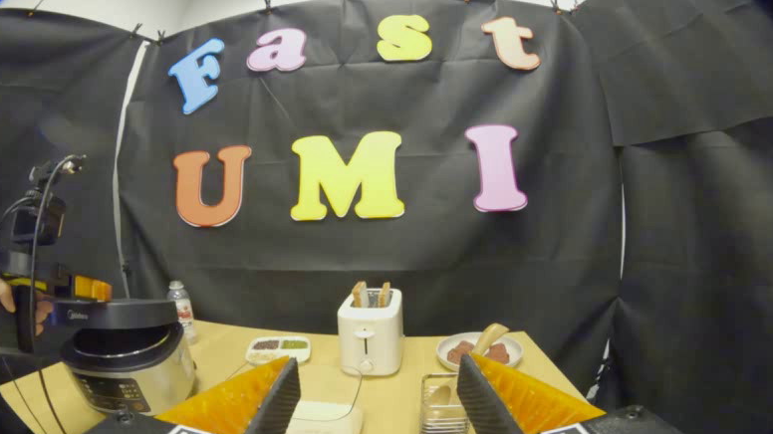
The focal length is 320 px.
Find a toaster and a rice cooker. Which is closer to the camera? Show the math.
Toaster: pixel (371, 331), depth ≈ 61.2 cm
Rice cooker: pixel (128, 356), depth ≈ 32.6 cm
Comparison: 32.6 < 61.2
Closer: rice cooker
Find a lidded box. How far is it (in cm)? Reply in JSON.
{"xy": [321, 429], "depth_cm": 40.1}
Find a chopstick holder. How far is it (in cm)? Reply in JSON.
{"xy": [442, 410], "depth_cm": 39.5}
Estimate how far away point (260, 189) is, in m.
0.996
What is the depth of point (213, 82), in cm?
97.5
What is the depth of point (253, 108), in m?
0.991
